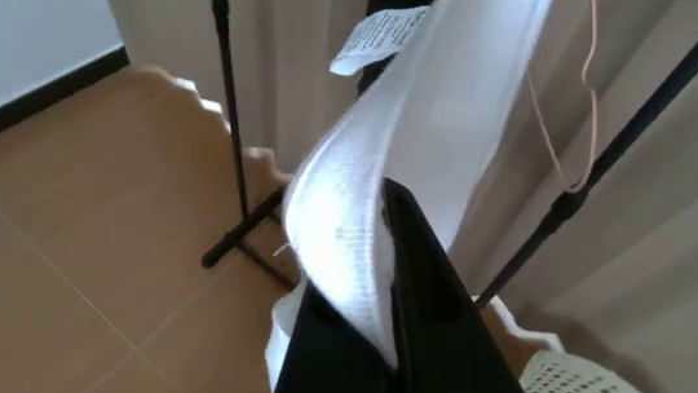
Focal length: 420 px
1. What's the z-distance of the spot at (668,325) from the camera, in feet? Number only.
3.3
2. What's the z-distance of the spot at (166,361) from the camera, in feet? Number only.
3.9
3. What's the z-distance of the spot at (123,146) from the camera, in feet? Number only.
5.4
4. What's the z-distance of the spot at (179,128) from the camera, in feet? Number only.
5.7
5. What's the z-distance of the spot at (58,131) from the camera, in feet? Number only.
5.4
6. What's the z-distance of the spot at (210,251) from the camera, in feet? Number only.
4.6
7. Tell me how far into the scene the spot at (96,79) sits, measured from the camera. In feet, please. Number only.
5.9
